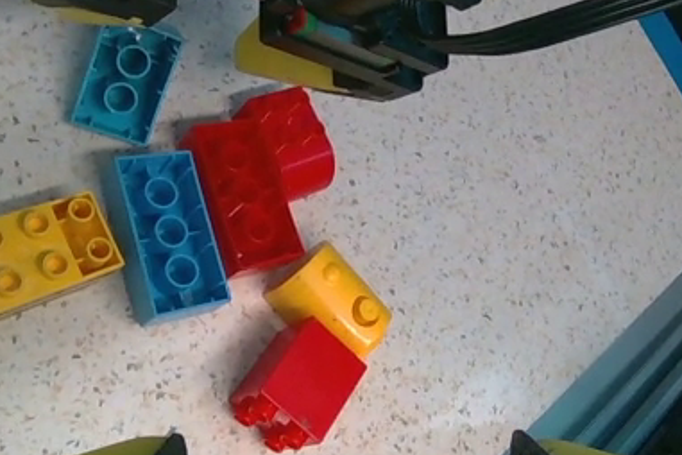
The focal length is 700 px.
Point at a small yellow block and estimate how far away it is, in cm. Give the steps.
Position in the image: (332, 298)
Edge pixels: (295, 269), (369, 352)
Size in pixels = sqrt((369 - 295)**2 + (352 - 269)**2) = 111 px
Actual size ~ 4.6 cm
Depth = focal length * actual size / size in pixels = 700 * 4.6 / 111 = 29.0 cm
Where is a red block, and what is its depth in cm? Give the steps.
Position in the image: (299, 384)
Edge pixels: (262, 438), (335, 336)
Size in pixels = sqrt((335 - 262)**2 + (438 - 336)**2) = 125 px
Actual size ~ 5.0 cm
Depth = focal length * actual size / size in pixels = 700 * 5.0 / 125 = 28.0 cm
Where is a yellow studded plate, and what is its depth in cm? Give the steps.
Position in the image: (15, 260)
Edge pixels: (1, 216), (31, 304)
Size in pixels = sqrt((31 - 1)**2 + (304 - 216)**2) = 93 px
Actual size ~ 3.3 cm
Depth = focal length * actual size / size in pixels = 700 * 3.3 / 93 = 24.8 cm
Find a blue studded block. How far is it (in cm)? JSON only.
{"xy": [170, 233], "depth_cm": 27.3}
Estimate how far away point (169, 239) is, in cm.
27.3
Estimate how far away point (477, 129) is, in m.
0.411
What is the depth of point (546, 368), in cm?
37.5
